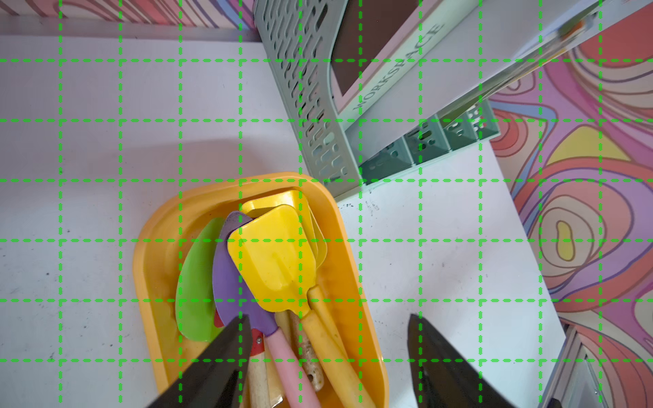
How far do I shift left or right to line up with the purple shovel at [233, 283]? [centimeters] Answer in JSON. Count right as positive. {"right_cm": -8.0}
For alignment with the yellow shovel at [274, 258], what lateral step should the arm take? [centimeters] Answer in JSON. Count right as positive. {"right_cm": -5.2}
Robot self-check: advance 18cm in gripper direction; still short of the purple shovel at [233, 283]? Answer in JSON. {"result": false}
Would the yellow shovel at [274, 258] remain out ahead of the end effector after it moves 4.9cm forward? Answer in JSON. {"result": true}
